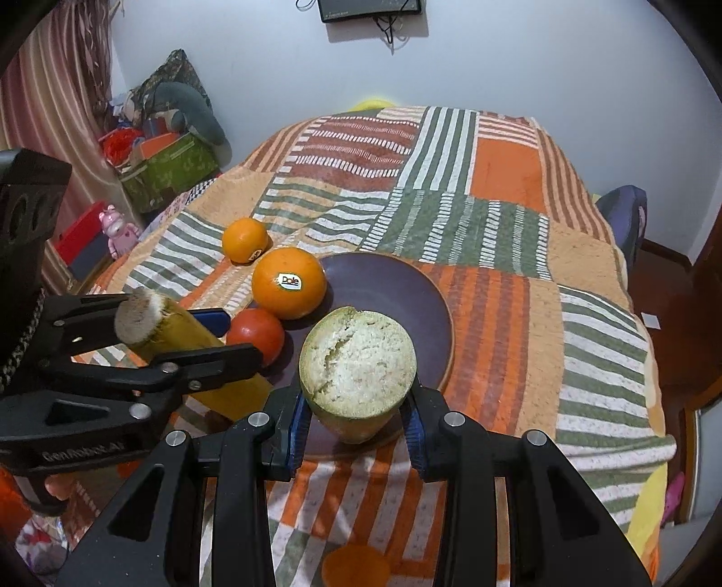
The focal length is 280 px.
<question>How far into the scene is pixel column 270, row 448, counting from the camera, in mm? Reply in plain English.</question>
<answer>Measured from the camera, pixel column 270, row 448 is 69 millimeters away.</answer>
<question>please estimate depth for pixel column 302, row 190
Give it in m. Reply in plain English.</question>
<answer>Along the camera's viewing axis, pixel column 302, row 190 is 0.391 meters out.</answer>
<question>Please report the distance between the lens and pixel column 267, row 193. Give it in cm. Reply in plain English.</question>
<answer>The distance between the lens and pixel column 267, row 193 is 40.8 centimeters.</answer>
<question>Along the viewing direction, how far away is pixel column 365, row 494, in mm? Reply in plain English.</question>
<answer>Pixel column 365, row 494 lies at roughly 146 millimeters from the camera.</answer>
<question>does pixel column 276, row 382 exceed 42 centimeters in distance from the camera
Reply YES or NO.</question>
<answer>NO</answer>
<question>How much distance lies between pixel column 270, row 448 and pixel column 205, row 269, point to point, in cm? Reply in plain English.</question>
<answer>The real-world distance between pixel column 270, row 448 and pixel column 205, row 269 is approximately 34.7 centimeters.</answer>
